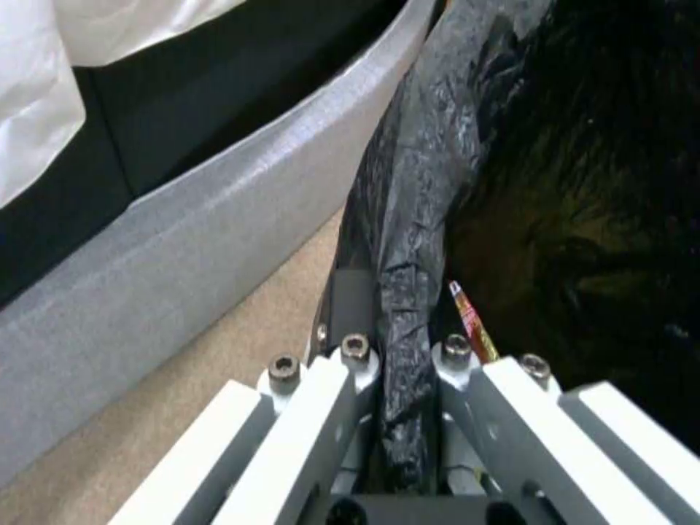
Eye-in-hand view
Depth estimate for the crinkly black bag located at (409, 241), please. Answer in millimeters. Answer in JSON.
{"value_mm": 104}
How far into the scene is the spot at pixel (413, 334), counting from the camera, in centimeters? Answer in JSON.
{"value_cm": 9.6}
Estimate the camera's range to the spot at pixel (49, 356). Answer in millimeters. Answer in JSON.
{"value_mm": 342}
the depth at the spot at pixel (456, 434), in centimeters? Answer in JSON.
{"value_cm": 9.4}
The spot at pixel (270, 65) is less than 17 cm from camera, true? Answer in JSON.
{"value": false}
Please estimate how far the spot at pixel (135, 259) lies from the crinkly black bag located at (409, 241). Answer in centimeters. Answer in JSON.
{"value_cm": 34.6}
